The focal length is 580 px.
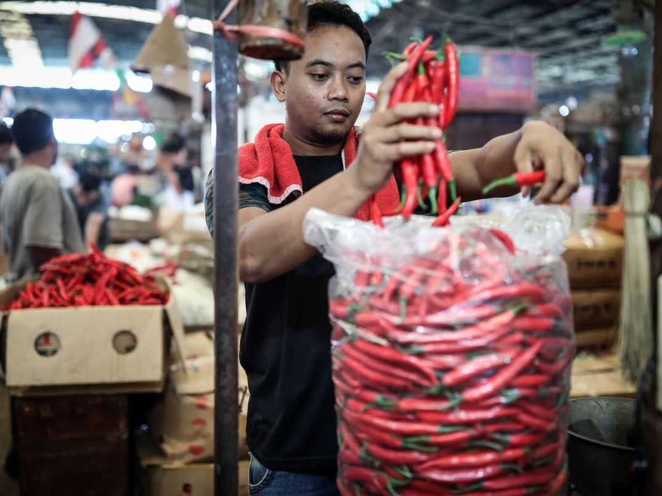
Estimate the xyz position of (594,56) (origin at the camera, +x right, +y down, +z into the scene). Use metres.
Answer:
(8.97, -6.55, 19.93)

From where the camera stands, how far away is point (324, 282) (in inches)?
64.3

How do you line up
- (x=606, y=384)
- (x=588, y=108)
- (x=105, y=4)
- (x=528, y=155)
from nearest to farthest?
(x=528, y=155), (x=606, y=384), (x=588, y=108), (x=105, y=4)

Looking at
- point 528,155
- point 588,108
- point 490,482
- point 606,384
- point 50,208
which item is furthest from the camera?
point 588,108

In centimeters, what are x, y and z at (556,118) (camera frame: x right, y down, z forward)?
(344, -198, 893)

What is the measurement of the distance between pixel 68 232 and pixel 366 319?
4057mm

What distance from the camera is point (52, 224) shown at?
422 centimetres

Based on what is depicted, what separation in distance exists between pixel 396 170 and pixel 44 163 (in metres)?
3.98

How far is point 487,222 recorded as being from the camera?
4.51ft

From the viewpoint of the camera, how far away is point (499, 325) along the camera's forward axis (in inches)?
39.2

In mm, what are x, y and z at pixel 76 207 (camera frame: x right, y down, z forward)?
(-3161, -504, 7140)

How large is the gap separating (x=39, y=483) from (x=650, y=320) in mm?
3178

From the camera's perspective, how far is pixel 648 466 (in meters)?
1.18

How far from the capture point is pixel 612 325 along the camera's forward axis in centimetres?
480

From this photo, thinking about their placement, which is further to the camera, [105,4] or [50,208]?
[105,4]

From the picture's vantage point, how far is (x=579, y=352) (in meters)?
4.65

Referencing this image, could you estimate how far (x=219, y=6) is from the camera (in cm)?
127

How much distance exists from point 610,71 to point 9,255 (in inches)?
945

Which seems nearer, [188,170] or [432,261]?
[432,261]

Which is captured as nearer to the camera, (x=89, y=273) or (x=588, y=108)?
(x=89, y=273)

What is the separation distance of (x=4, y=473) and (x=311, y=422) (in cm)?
367

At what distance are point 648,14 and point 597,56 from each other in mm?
13674

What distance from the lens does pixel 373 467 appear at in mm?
1077
